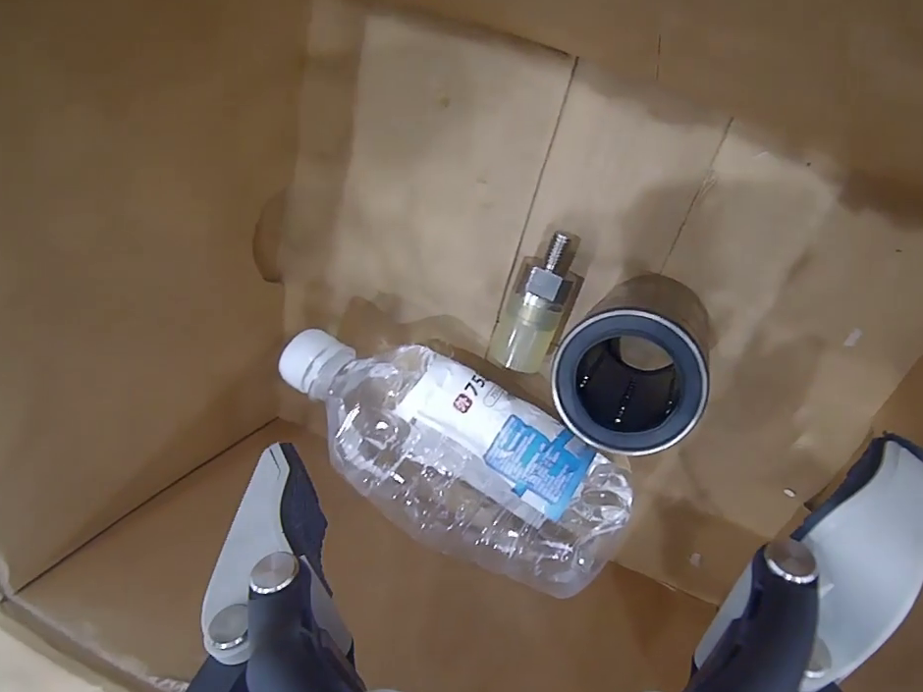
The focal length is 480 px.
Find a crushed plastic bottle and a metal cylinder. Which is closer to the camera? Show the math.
Crushed plastic bottle: pixel (477, 472), depth ≈ 22.3 cm
Metal cylinder: pixel (617, 399), depth ≈ 17.7 cm
Comparison: 17.7 < 22.3
Closer: metal cylinder
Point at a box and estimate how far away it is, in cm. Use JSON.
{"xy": [176, 151], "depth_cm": 16.1}
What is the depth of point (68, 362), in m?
0.157
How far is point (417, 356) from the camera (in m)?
0.217
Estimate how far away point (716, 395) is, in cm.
22.1
